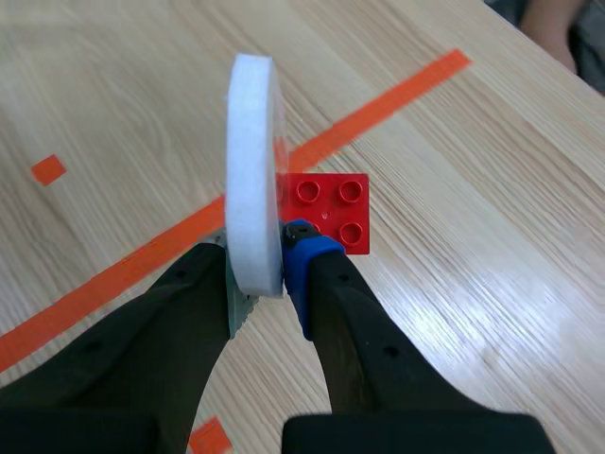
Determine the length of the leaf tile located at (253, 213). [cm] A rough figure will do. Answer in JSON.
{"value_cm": 6}
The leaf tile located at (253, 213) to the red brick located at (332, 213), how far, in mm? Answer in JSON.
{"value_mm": 66}
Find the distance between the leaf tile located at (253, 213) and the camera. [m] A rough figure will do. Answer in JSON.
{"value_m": 0.09}
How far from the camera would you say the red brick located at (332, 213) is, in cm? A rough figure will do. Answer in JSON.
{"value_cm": 15}
